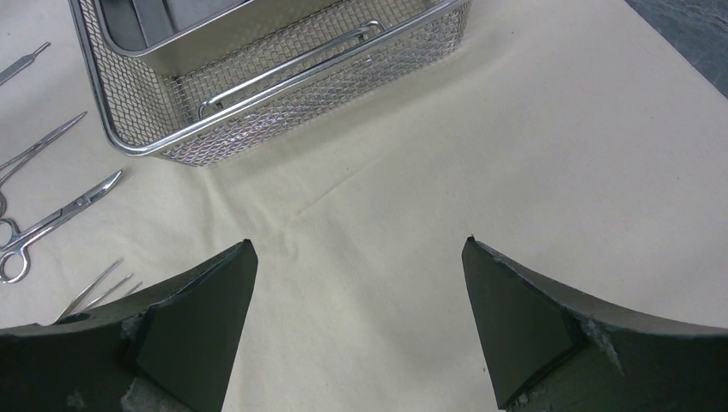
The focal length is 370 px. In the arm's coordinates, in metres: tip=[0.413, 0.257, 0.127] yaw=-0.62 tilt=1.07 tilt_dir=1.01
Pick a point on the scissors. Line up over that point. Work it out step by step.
Scissors: pixel (23, 238)
Where the gripper would land: (377, 259)
Error right in the picture ≈ -0.293 m
Error up in the picture ≈ 0.019 m
Picture right, in the arm's axes = (cos(yaw), sin(yaw)) = (cos(-0.62), sin(-0.62)) = (0.814, -0.581)
Picture up, in the arm's axes = (-sin(yaw), cos(yaw)) = (0.581, 0.814)
Move = error right * picture right + error up * picture up = -0.293 * (0.814, -0.581) + 0.019 * (0.581, 0.814) = (-0.227, 0.186) m
Goal = tip + move = (0.413, 0.257) + (-0.227, 0.186) = (0.186, 0.443) m
Length of the move = sqrt((-0.227)^2 + 0.186^2) = 0.293 m
Already lined up (within 0.02 m)? 0.293 >= 0.02, so no
